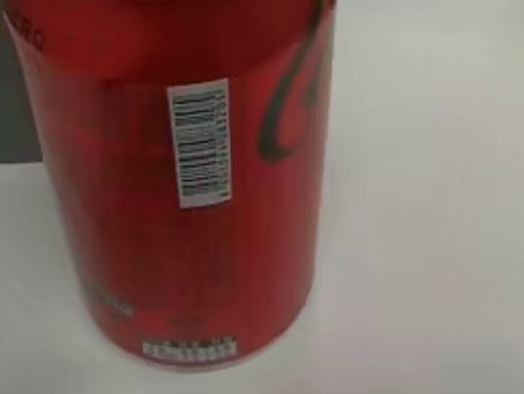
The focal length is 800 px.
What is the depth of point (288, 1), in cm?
14.0
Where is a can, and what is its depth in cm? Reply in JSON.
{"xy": [172, 41], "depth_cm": 13.3}
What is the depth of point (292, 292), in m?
0.203
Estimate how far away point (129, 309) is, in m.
0.187
